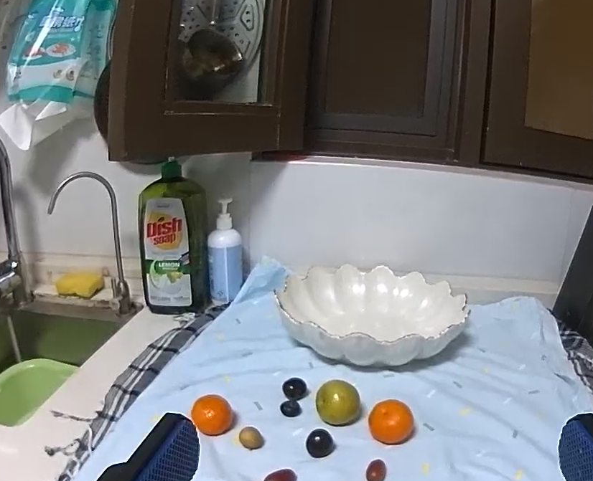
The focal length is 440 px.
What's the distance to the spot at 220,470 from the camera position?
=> About 36.6 centimeters
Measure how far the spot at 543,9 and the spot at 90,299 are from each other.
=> About 104.6 centimeters
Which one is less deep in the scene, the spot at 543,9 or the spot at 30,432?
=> The spot at 30,432
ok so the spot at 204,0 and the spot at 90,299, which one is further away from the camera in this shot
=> The spot at 90,299
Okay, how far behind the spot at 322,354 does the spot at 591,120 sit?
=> About 15.2 centimeters
